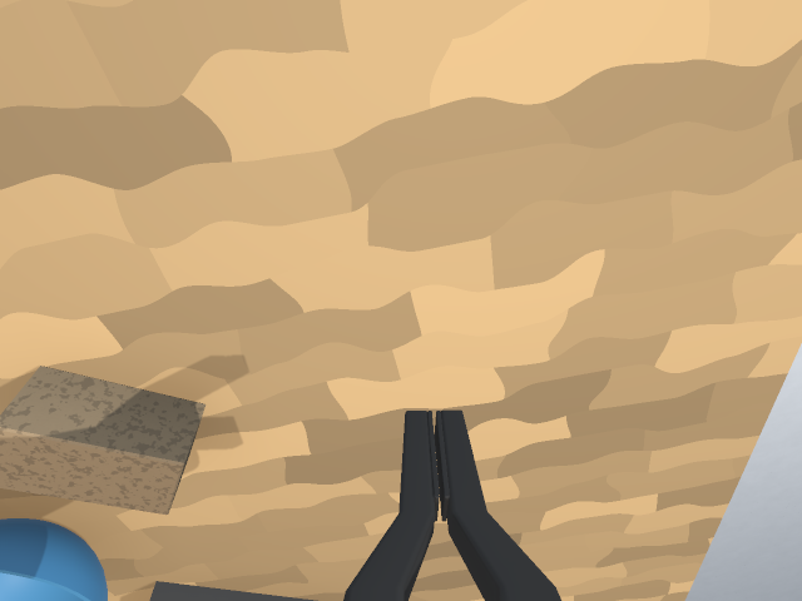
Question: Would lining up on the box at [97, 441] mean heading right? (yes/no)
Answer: no

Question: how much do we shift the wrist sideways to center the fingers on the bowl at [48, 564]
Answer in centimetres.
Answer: 18.2 centimetres left, approximately.

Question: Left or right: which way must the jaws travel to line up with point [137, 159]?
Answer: Confirmed: left.

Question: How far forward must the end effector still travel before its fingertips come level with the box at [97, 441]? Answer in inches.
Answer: About 1.4 inches, forward only.

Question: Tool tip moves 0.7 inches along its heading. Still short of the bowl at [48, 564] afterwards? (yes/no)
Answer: yes

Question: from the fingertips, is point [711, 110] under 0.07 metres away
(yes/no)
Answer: no

